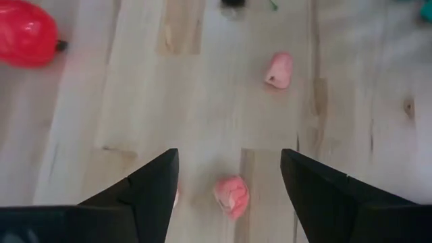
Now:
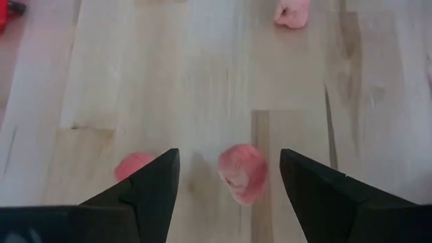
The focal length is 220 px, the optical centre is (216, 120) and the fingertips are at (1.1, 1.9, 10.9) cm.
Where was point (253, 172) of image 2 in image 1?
[238, 198]
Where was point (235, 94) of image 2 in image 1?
[231, 134]
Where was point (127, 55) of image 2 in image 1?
[149, 94]
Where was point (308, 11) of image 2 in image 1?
[290, 75]
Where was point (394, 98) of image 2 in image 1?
[345, 149]
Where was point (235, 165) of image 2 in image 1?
[226, 192]
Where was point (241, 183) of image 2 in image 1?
[229, 205]
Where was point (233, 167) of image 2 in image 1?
[224, 193]
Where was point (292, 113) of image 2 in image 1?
[271, 153]
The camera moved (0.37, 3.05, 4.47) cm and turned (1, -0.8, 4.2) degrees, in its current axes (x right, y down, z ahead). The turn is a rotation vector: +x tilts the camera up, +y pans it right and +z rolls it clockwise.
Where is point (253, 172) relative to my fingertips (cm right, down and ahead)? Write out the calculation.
In image 1: (238, 198)
Lens distortion: small
With the camera's turn undone = (238, 198) rotated by (-1, 0.8, -4.2) degrees = (247, 201)
Parallax in y = 201 - 172 = 29 px
Pixels from centre = 201 - 120 = 81 px
Depth = (focal length * move down - pixels from centre * move ahead) / parallax = (220 * 3.05 - 81 * 4.47) / 29 = (671 - 362.07) / 29 = 308.93 / 29 = 10.7 cm
Right of the camera = (x - centre x) * depth / focal length = (253 - 216) * 10.7 / 220 = 1.8 cm
Down from the camera = (y - centre y) * depth / focal length = (172 - 120) * 10.7 / 220 = 2.5 cm
From the fingertips = (right, down, depth) - fingertips = (1.8, 2.5, 10.7) - (1.1, 1.9, 10.9) = (0.7, 0.6, -0.2) cm
Between the fingers? yes
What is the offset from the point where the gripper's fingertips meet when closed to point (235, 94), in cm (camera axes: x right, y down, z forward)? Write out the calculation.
In image 1: (231, 134)
Lens distortion: small
With the camera's turn undone = (231, 134) rotated by (-1, 0.8, -4.2) degrees = (235, 137)
Parallax in y = 137 - 94 = 43 px
Pixels from centre = 137 - 120 = 17 px
Depth = (focal length * move down - pixels from centre * move ahead) / parallax = (220 * 3.05 - 17 * 4.47) / 43 = (671 - 75.99) / 43 = 595.01 / 43 = 13.8 cm
Right of the camera = (x - centre x) * depth / focal length = (235 - 216) * 13.8 / 220 = 1.2 cm
Down from the camera = (y - centre y) * depth / focal length = (94 - 120) * 13.8 / 220 = -1.6 cm
From the fingertips = (right, down, depth) - fingertips = (1.2, -1.6, 13.8) - (1.1, 1.9, 10.9) = (0.1, -3.5, 2.9) cm
Between the fingers? no
